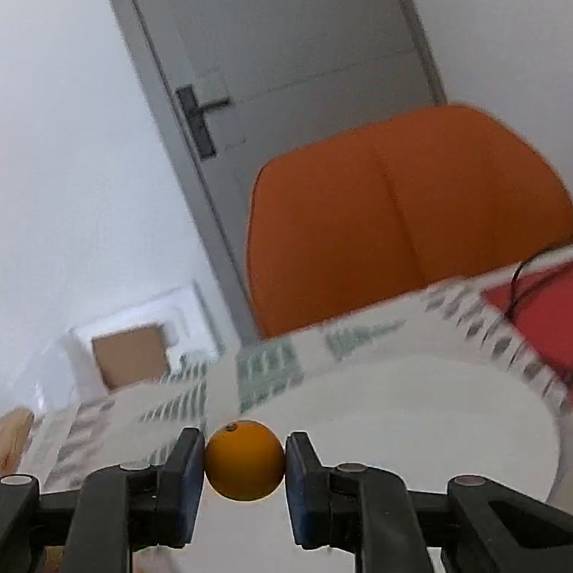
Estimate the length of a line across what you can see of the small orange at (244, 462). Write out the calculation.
Actual size: about 1.9 cm
Edge pixels: (244, 420), (244, 501)
Size in the image = 501 - 420 = 81 px
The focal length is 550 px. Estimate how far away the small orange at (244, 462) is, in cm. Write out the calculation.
Depth = focal length * actual size / size in the image = 550 * 1.9 / 81 = 12.9 cm
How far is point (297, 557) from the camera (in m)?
0.260
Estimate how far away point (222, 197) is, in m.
1.681
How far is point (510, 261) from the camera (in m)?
0.711
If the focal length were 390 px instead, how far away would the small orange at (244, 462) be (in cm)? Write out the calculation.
Depth = focal length * actual size / size in the image = 390 * 1.9 / 81 = 9.1 cm
